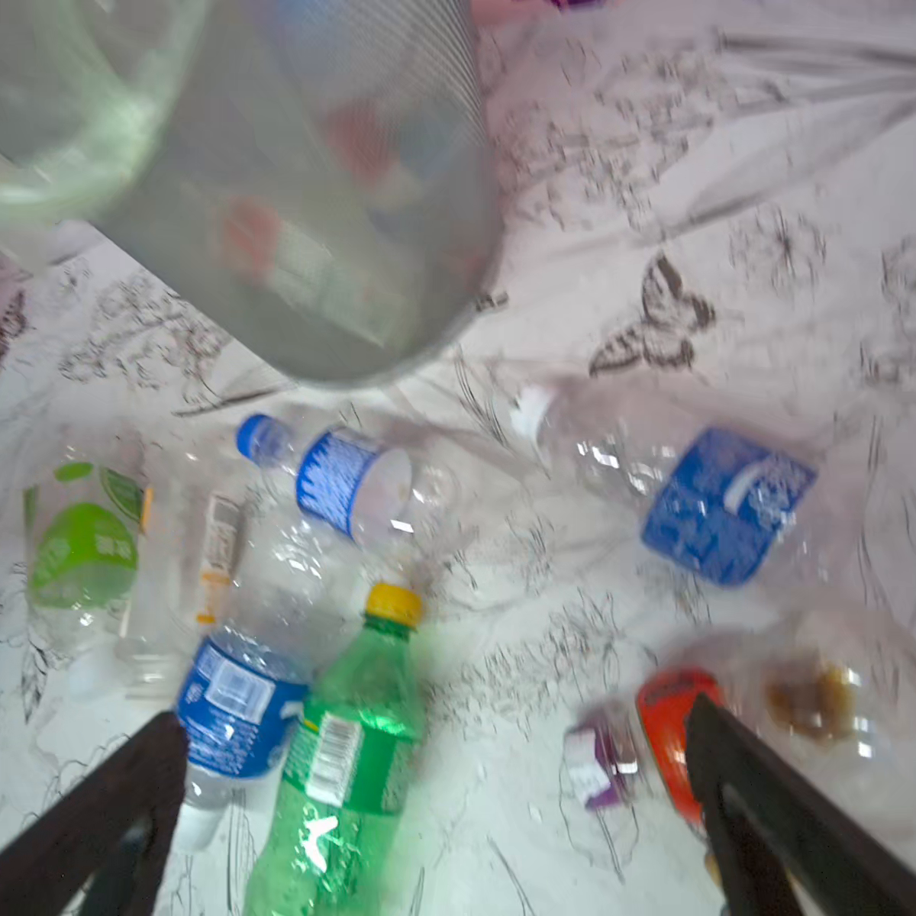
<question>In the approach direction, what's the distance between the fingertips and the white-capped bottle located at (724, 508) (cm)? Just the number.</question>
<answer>12.5</answer>
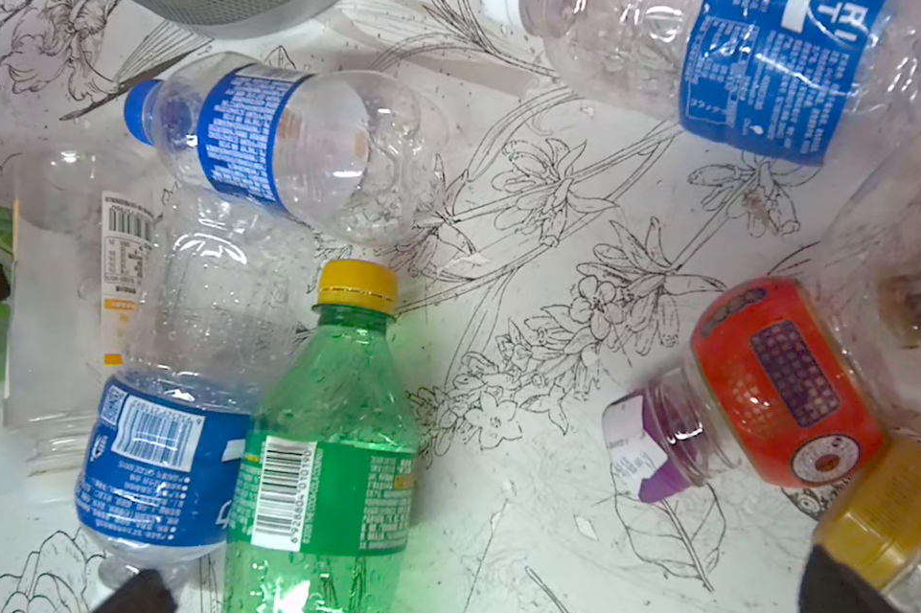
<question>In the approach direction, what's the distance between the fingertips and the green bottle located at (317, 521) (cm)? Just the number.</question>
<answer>8.3</answer>
